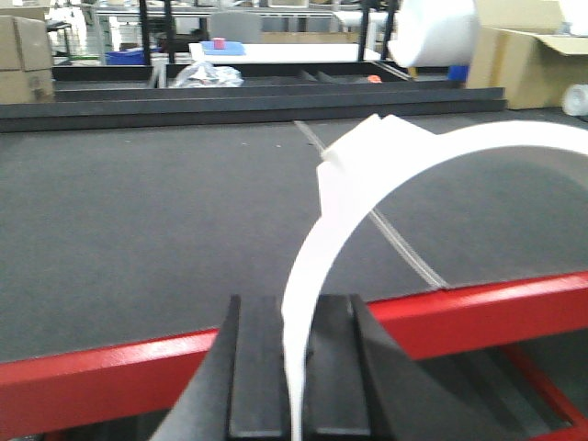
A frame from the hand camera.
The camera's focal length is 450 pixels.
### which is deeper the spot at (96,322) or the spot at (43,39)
Checking the spot at (96,322) against the spot at (43,39), the farther from the camera turns out to be the spot at (43,39).

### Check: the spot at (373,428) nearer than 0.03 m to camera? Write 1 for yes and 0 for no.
0

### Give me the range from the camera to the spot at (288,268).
The camera is separated from the spot at (288,268) by 0.721 m.

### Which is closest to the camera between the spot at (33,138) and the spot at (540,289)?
Checking the spot at (33,138) against the spot at (540,289), the one with less depth is the spot at (540,289).

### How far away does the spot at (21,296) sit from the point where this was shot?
The spot at (21,296) appears at a camera distance of 0.645 m.

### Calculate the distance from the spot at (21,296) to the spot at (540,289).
The distance of the spot at (21,296) from the spot at (540,289) is about 0.740 m.

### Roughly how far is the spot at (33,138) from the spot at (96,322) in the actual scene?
The 3D distance between the spot at (33,138) and the spot at (96,322) comes to 0.806 m.

